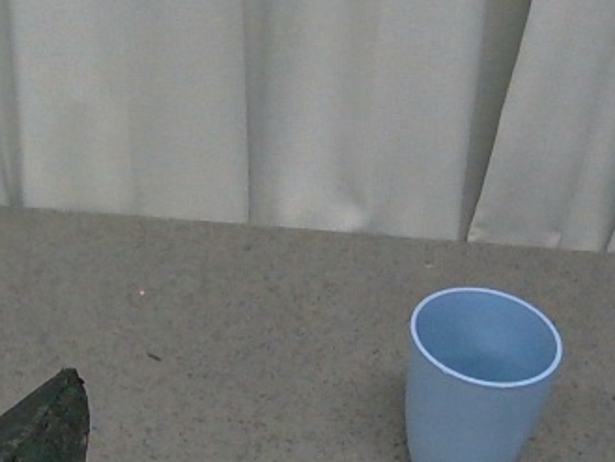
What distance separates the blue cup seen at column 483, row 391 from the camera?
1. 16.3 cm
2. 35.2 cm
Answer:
2. 35.2 cm
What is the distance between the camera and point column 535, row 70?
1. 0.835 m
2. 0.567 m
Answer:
2. 0.567 m
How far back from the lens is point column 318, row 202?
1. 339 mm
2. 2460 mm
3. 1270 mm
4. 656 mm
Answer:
4. 656 mm
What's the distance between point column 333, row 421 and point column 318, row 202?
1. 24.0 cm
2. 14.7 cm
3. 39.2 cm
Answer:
1. 24.0 cm
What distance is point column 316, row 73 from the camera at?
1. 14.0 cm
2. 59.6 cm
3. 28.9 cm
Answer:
2. 59.6 cm
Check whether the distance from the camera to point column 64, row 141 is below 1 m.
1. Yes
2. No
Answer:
1. Yes
